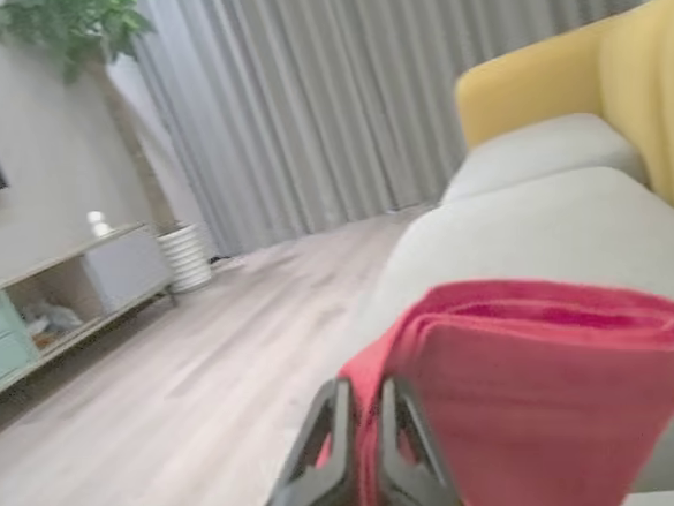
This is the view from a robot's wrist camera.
[request] Please determine how far apart the red fabric near (543, 371) and pixel (536, 85) are. Use cm.
[reply] About 266 cm.
[request] What's the length of the vector from pixel (255, 310) to pixel (293, 15)? Use cm.
[reply] About 202 cm.
